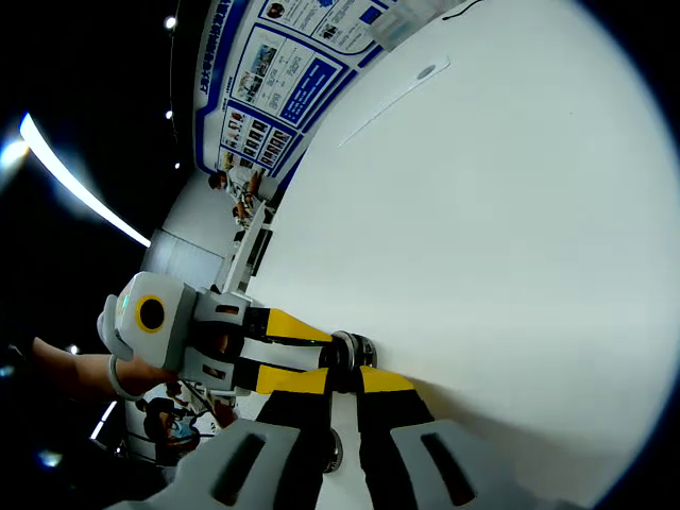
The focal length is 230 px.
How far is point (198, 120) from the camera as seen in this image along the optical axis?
7.468ft

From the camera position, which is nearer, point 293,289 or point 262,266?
point 293,289

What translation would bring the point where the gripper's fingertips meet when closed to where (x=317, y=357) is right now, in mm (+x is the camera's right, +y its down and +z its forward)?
(-29, 24, 64)

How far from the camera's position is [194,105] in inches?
78.29

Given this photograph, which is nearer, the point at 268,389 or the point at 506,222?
the point at 506,222

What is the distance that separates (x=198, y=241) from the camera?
3551 millimetres

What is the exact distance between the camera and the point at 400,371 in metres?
0.114

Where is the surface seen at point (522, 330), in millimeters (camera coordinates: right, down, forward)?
(73, 28, 69)

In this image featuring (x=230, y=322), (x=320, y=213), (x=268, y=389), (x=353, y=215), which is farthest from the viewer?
(x=320, y=213)

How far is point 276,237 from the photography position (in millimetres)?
583

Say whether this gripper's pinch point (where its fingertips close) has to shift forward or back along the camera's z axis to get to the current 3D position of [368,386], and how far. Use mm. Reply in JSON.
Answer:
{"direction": "back", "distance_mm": 44}

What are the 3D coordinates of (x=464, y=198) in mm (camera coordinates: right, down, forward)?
(75, -40, 122)

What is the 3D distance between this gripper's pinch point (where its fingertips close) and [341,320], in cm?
5.8

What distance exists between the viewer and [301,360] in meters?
0.210

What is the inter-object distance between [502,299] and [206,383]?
0.198 m

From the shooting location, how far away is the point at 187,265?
3.411 m

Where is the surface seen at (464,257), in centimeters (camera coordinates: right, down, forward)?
(6.5, -0.3, 10.9)

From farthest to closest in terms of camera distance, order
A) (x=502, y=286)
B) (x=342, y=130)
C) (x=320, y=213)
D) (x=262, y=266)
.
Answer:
(x=262, y=266) → (x=342, y=130) → (x=320, y=213) → (x=502, y=286)

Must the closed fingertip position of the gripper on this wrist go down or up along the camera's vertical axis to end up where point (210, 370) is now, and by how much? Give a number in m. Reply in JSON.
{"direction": "down", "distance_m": 0.023}

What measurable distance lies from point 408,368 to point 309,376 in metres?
0.055

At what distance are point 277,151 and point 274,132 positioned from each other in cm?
36.8

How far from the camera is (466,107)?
5.63 inches

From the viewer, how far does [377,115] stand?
1.073 ft

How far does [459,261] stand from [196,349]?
200mm

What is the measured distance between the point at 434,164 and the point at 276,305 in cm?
30.1

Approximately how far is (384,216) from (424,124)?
11.5 centimetres

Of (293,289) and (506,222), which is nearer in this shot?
(506,222)
